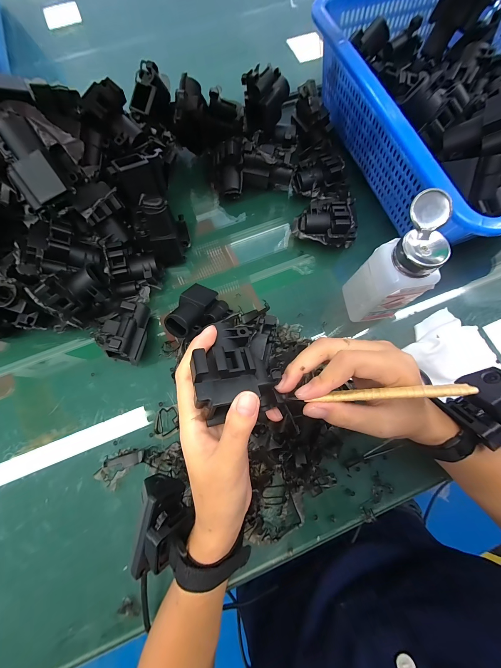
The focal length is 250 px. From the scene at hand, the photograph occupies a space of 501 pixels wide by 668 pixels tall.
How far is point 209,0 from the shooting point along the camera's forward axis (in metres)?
0.755

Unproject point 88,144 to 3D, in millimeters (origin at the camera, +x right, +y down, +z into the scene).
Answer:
(-188, -219, 285)

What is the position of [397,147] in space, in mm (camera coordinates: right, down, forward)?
(170, -217, 287)

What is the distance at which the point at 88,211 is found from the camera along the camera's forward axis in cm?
26.9

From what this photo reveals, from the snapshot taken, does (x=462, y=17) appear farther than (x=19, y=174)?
Yes

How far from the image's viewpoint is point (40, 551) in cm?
26.1

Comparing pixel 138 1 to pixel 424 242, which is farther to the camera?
pixel 138 1

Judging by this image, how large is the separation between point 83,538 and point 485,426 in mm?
396

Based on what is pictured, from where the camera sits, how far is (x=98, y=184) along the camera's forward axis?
282 millimetres

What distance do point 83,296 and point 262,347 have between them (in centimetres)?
21.6

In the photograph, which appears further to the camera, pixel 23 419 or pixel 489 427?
pixel 23 419

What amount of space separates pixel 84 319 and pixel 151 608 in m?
0.299

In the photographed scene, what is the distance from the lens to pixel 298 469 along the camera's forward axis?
270mm

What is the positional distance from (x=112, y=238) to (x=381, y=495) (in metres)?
0.435

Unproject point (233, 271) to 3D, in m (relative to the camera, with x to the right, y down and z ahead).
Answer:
(-0.047, -0.168, 0.665)

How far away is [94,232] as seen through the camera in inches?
11.95

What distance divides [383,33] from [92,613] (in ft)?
2.459

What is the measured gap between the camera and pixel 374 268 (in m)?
0.253

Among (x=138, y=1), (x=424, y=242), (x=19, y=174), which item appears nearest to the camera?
(x=424, y=242)

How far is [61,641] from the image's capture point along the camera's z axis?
23.8cm

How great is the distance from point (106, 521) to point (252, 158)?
0.474 metres

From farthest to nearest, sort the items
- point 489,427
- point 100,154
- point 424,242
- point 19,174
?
point 100,154 > point 19,174 > point 424,242 > point 489,427

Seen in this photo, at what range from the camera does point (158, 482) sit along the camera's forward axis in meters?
0.220
